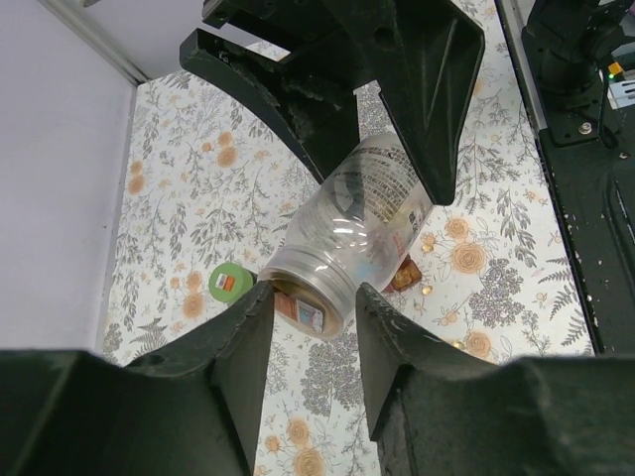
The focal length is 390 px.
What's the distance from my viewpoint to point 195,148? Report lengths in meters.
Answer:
0.716 meters
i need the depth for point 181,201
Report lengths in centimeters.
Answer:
68.6 centimeters
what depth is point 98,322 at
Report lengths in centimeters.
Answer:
66.7 centimeters
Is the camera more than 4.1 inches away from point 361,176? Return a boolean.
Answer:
True
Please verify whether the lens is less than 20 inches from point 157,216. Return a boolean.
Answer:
False
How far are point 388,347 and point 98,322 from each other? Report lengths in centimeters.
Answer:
70.9 centimeters
